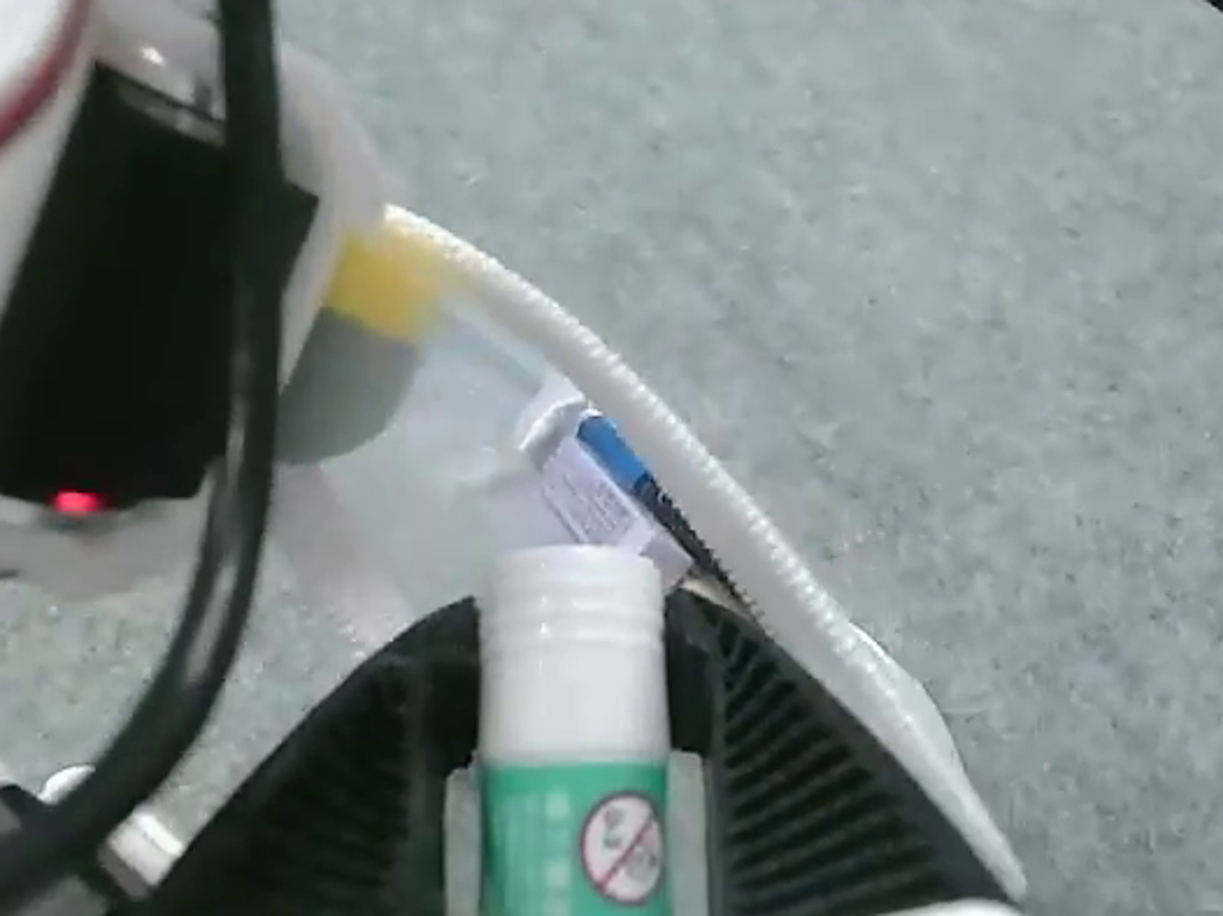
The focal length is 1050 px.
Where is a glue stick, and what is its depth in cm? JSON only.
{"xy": [570, 817], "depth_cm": 11.4}
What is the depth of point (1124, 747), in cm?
30.1
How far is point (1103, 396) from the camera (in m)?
0.364
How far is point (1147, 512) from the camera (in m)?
0.341
